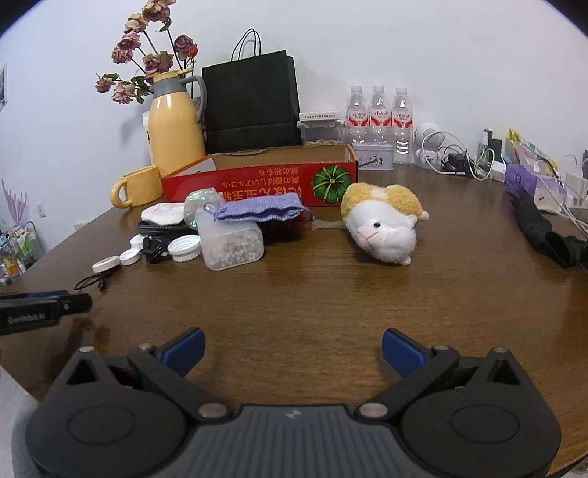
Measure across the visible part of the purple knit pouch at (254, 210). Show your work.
Real size ≈ 9.4 cm
Edge pixels: (214, 216), (302, 204)
Size in pixels = √((302 - 214)² + (216 - 204)²) = 89 px
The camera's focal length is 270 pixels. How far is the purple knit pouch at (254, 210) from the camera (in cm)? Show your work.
Distance from the camera = focal length × real size / size in pixels = 270 × 9.4 / 89 = 28.5 cm
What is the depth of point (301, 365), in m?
0.170
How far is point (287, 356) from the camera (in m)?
0.177
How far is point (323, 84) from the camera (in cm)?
64.9
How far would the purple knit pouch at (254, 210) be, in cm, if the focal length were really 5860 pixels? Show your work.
Distance from the camera = focal length × real size / size in pixels = 5860 × 9.4 / 89 = 618.9 cm
